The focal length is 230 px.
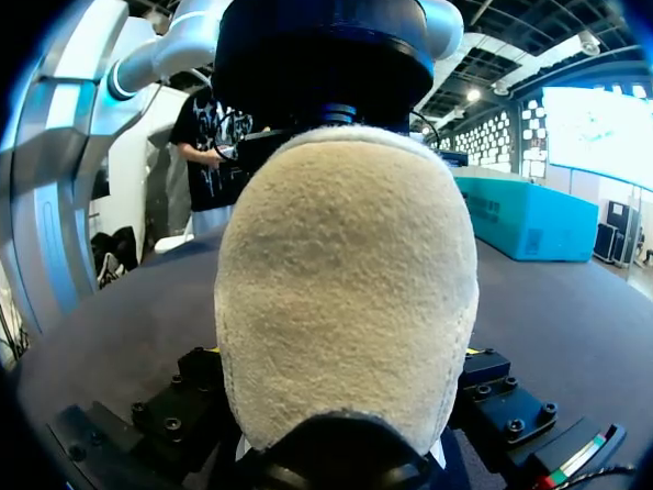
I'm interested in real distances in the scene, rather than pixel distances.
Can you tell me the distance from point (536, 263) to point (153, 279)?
2.037 feet

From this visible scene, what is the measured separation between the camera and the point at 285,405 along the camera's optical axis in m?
0.043

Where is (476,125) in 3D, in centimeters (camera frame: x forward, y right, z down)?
(499.2, 424.4, -353.5)

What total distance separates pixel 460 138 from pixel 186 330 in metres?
7.192

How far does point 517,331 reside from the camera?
0.468 feet

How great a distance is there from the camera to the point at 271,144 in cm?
10.5

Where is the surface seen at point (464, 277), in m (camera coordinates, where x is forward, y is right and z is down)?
(0.049, 0.034, 0.008)

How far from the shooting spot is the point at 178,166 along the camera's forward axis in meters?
2.130

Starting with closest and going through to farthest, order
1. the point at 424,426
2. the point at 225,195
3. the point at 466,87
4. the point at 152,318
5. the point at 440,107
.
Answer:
the point at 424,426, the point at 152,318, the point at 225,195, the point at 466,87, the point at 440,107

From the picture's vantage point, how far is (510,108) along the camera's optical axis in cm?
369.0

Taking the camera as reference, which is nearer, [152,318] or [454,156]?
[454,156]

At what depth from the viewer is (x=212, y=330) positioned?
168 millimetres

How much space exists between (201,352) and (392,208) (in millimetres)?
91

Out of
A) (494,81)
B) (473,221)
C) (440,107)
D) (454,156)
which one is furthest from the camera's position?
(440,107)

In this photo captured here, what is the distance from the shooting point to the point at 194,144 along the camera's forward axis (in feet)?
2.765

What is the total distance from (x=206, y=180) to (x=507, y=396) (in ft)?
3.760

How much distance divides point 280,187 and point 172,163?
9.478 ft

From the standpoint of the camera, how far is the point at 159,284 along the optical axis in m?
0.243

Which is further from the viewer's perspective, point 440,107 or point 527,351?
point 440,107

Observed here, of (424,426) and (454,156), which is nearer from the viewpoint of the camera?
(424,426)

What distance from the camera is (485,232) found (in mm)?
412

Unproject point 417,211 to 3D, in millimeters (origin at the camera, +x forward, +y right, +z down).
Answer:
(47, 20, -7)

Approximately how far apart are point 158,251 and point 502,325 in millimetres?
2040
